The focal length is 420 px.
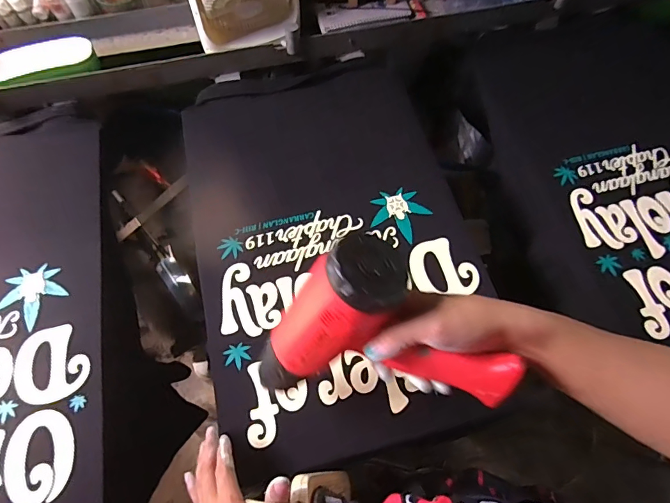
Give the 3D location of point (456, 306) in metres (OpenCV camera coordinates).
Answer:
(0.098, 0.044, 0.342)

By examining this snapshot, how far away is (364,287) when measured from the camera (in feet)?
1.030

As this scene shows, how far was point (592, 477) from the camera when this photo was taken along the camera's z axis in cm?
133.4

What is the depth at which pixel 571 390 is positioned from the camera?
366mm

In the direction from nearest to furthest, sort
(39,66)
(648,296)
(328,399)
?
(328,399) < (648,296) < (39,66)

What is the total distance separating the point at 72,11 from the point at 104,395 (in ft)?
2.431

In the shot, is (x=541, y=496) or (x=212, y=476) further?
(x=541, y=496)

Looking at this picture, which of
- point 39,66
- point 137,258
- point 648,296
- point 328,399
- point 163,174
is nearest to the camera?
point 328,399

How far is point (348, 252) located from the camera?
326 mm

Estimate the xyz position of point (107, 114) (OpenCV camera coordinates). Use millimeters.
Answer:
(-730, -440, 1353)

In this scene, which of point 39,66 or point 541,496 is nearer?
point 541,496

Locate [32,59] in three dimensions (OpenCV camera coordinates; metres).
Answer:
(-0.563, -0.358, 0.786)

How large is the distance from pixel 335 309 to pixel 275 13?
70.7 cm

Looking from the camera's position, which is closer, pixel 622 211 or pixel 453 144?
pixel 622 211

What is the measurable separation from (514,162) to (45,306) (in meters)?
0.780

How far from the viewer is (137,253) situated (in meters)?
1.329

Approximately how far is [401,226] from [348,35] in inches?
16.46

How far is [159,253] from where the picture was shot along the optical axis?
1.443 meters

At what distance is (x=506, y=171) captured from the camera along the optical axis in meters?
0.775

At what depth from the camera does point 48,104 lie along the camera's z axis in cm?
78.6

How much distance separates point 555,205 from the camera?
0.660 meters

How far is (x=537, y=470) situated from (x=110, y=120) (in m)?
1.842

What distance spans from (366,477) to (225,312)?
0.433 meters
